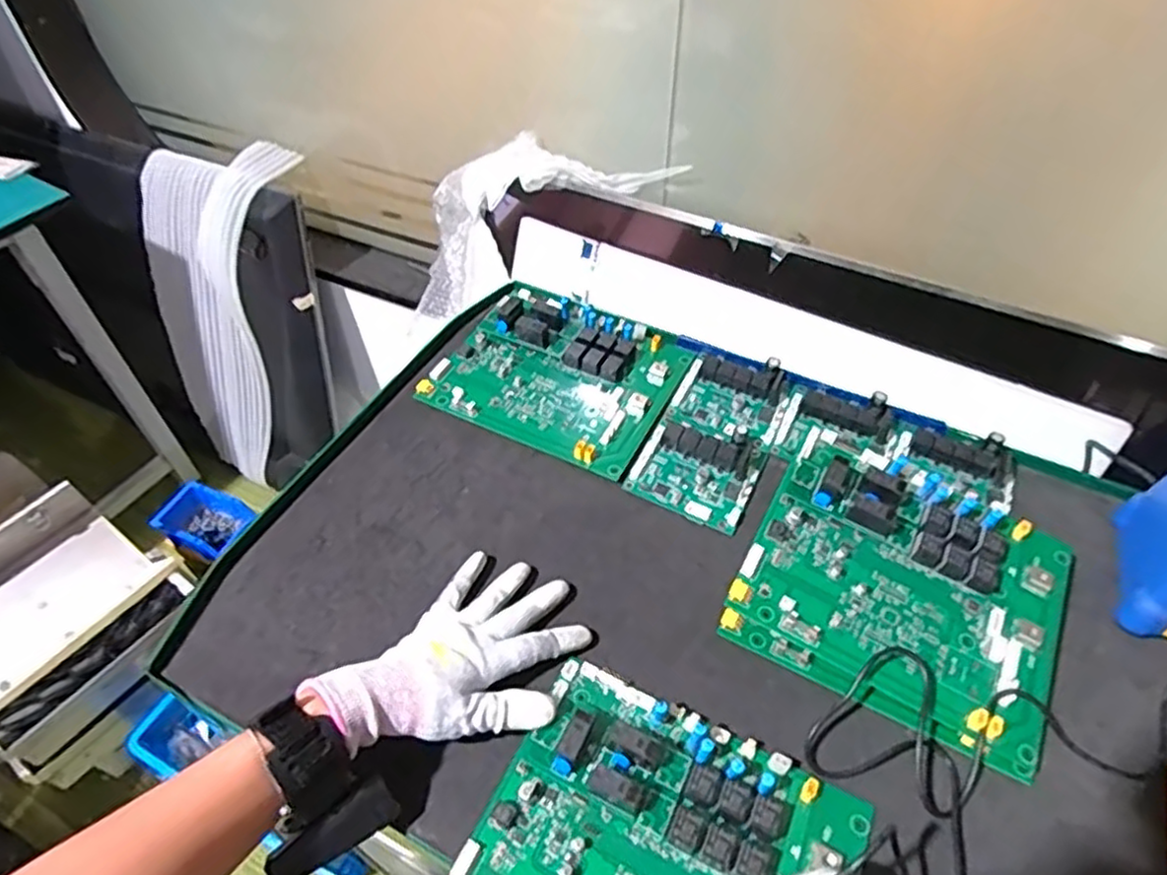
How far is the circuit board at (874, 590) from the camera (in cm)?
48.8
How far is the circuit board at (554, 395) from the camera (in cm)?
64.0
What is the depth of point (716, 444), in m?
0.584
